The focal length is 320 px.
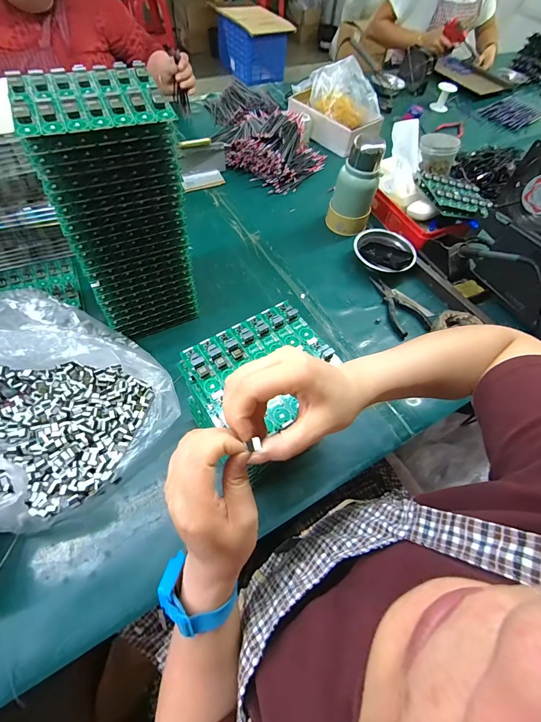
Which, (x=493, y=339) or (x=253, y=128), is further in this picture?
(x=253, y=128)

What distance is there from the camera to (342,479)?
0.455 metres

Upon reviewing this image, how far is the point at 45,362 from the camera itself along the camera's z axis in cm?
38.4

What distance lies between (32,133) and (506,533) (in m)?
0.499

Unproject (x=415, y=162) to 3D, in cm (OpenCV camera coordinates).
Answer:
(30.8, -42.1, 68.7)

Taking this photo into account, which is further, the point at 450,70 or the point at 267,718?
the point at 450,70

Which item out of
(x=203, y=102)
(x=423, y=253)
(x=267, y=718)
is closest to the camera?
(x=267, y=718)

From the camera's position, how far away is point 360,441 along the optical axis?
487 mm

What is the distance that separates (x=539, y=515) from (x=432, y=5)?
5.782 feet

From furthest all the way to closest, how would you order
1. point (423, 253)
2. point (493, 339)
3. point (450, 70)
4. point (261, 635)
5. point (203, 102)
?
point (450, 70)
point (203, 102)
point (423, 253)
point (493, 339)
point (261, 635)

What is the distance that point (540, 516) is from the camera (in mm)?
194

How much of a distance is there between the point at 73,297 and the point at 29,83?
32.0 centimetres

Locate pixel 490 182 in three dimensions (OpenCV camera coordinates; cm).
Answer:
(56.0, -45.5, 82.3)

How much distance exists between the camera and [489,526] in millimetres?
215

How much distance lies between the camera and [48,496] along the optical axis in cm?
41.5

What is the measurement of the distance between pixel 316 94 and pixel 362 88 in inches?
4.92

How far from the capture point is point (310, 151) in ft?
2.835

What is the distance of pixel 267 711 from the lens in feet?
0.693

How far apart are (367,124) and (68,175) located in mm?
874

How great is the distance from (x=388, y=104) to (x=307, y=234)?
72.7 centimetres

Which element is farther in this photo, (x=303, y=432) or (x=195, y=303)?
(x=195, y=303)

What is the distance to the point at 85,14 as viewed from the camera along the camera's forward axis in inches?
34.61

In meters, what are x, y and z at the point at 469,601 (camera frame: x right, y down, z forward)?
(0.046, 0.055, 0.074)
